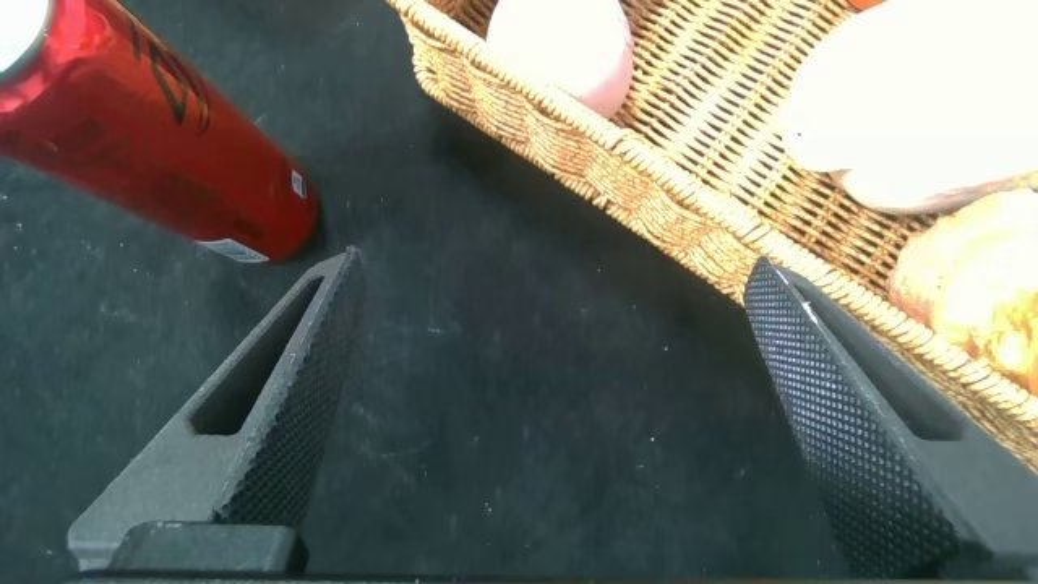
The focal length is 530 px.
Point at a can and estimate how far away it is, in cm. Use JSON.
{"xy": [154, 138], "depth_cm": 15.8}
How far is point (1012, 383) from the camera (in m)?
0.166
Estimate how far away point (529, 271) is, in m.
0.248
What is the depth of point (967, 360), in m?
0.160
